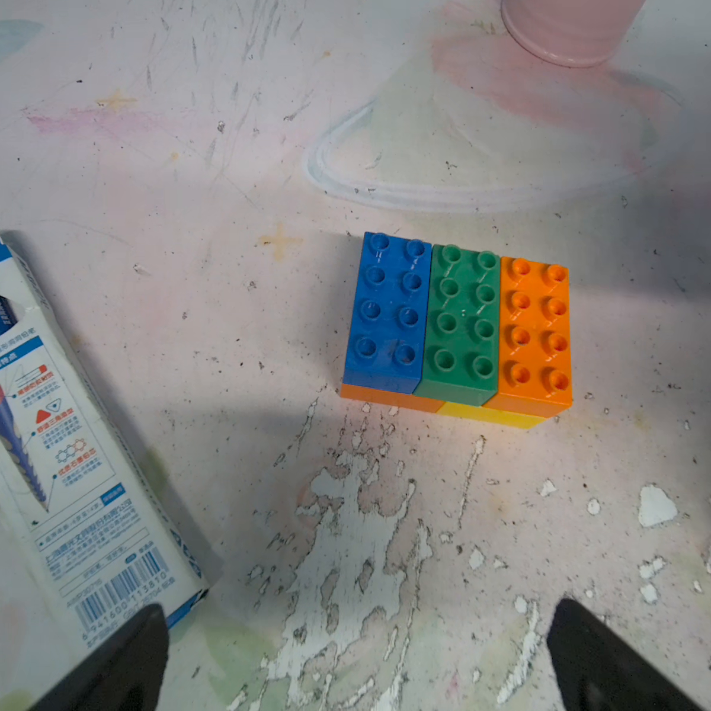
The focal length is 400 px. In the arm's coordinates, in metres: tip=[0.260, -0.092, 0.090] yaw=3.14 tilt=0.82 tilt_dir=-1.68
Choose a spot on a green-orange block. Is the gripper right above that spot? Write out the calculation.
Green-orange block: pixel (461, 342)
Going straight down, the gripper lands at: (337, 572)
Gap right in the picture ~ 0.049 m
Gap up in the picture ~ 0.087 m
Picture right, in the arm's axes = (cos(yaw), sin(yaw)) = (cos(3.14), sin(3.14)) = (-1.000, 0.002)
Picture up, in the arm's axes = (-sin(yaw), cos(yaw)) = (-0.002, -1.000)
Move = gap right * picture right + gap up * picture up = 0.049 * (-1.000, 0.002) + 0.087 * (-0.002, -1.000) = (-0.049, -0.087) m
New position = tip + move = (0.260, -0.092) + (-0.049, -0.087) = (0.211, -0.179) m
Length of the move = sqrt((-0.049)**2 + (-0.087)**2) = 0.100 m
Lined up (within 0.02 m)? 0.100 >= 0.02, so no
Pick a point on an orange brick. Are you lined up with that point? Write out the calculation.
Orange brick: pixel (535, 388)
Going straight down, the gripper lands at: (337, 572)
Gap right in the picture ~ 0.079 m
Gap up in the picture ~ 0.067 m
Picture right, in the arm's axes = (cos(yaw), sin(yaw)) = (cos(3.14), sin(3.14)) = (-1.000, 0.002)
Picture up, in the arm's axes = (-sin(yaw), cos(yaw)) = (-0.002, -1.000)
Move = gap right * picture right + gap up * picture up = 0.079 * (-1.000, 0.002) + 0.067 * (-0.002, -1.000) = (-0.079, -0.067) m
New position = tip + move = (0.260, -0.092) + (-0.079, -0.067) = (0.181, -0.159) m
Length of the move = sqrt((-0.079)**2 + (-0.067)**2) = 0.104 m
Lined up (within 0.02 m)? 0.104 >= 0.02, so no
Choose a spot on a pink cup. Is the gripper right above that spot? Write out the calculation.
Pink cup: pixel (567, 31)
Going straight down, the gripper lands at: (337, 572)
Gap right in the picture ~ 0.147 m
Gap up in the picture ~ 0.308 m
Picture right, in the arm's axes = (cos(yaw), sin(yaw)) = (cos(3.14), sin(3.14)) = (-1.000, 0.002)
Picture up, in the arm's axes = (-sin(yaw), cos(yaw)) = (-0.002, -1.000)
Move = gap right * picture right + gap up * picture up = 0.147 * (-1.000, 0.002) + 0.308 * (-0.002, -1.000) = (-0.148, -0.308) m
New position = tip + move = (0.260, -0.092) + (-0.148, -0.308) = (0.112, -0.400) m
Length of the move = sqrt((-0.148)**2 + (-0.308)**2) = 0.342 m
Lined up (within 0.02 m)? 0.342 >= 0.02, so no
